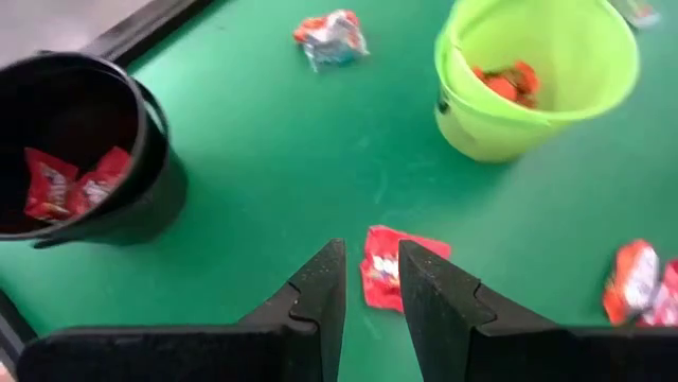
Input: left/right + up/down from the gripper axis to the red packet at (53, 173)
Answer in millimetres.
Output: 257 millimetres to the left and 27 millimetres down
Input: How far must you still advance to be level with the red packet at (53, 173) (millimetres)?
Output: 181 millimetres
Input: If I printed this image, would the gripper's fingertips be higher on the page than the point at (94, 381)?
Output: yes
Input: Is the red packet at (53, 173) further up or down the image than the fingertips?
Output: up
